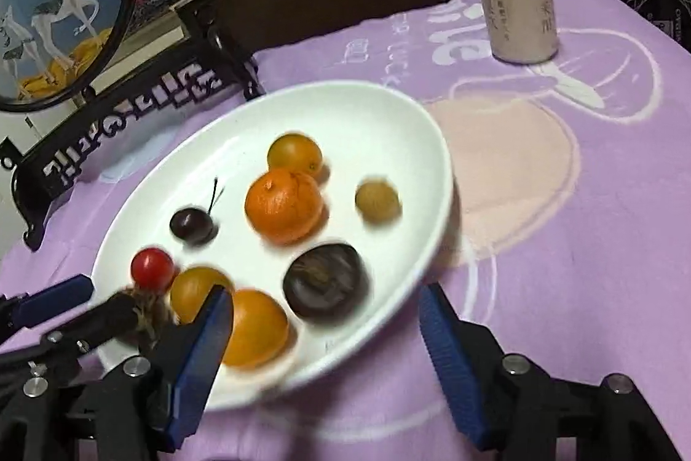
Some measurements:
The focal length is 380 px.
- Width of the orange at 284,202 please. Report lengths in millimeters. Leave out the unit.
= 45
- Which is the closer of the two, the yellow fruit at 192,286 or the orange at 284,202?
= yellow fruit
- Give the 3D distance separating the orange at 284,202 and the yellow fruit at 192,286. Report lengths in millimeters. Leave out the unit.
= 68
